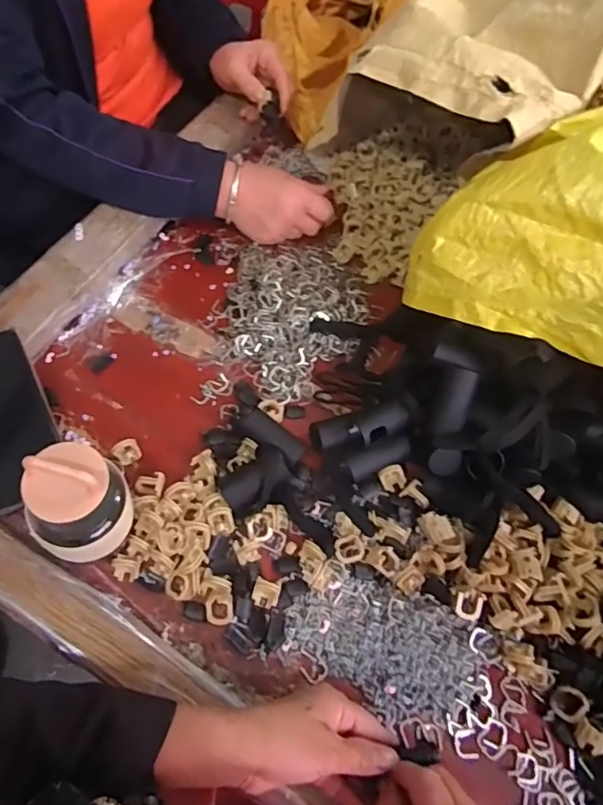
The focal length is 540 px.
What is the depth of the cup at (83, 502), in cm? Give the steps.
Edges: (76, 442), (76, 563)
True span ≈ 9.2 cm
Span in the image = 563 − 442 = 121 px
Distance = focal length × true span ÷ span in the image = 540 × 9.2 ÷ 121 = 41.1 cm
